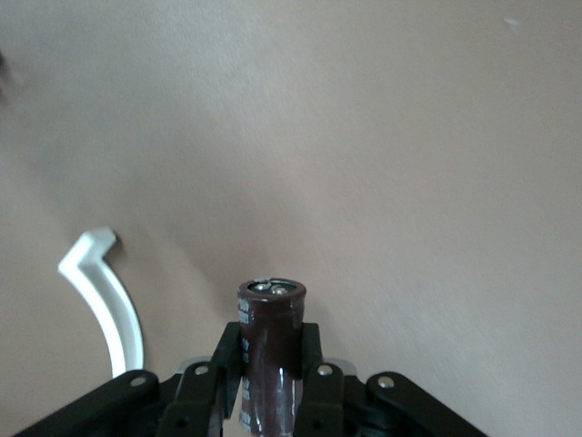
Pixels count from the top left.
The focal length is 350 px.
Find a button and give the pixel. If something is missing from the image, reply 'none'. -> none
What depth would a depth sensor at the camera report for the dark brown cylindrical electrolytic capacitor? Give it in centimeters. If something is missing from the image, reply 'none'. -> 14.0 centimeters from the camera.
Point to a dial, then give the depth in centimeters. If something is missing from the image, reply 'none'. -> none
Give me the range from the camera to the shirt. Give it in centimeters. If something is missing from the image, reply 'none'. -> none
